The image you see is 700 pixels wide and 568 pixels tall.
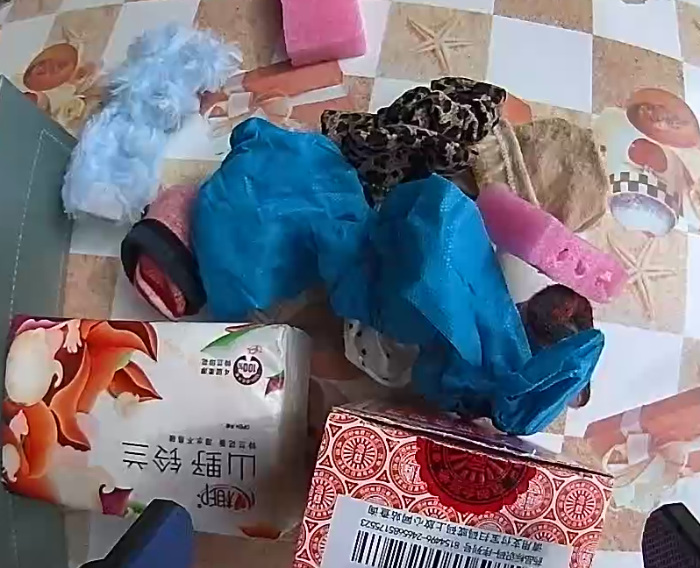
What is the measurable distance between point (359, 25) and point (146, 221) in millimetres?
163

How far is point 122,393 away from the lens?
223 mm

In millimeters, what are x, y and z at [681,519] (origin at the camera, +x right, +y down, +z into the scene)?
(64, 45, 84)

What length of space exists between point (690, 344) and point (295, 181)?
0.233m

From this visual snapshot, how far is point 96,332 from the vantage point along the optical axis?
0.233 metres

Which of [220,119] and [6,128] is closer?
[6,128]

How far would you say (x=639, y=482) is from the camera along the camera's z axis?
254mm

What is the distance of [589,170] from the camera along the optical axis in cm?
24.4

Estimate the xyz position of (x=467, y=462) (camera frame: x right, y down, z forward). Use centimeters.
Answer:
(2.8, 4.4, 12.6)

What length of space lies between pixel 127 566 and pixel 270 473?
13.8 centimetres

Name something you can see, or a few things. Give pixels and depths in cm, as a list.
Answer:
- red patterned cardboard carton [454, 556]: 12.0 cm

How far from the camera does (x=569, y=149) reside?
24.8 centimetres

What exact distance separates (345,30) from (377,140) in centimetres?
12.1

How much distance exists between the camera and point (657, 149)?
0.937 ft

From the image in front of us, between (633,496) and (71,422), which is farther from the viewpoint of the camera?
(633,496)

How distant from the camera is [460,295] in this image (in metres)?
0.188

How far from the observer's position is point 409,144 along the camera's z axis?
0.727 feet

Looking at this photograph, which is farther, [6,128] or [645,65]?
[645,65]
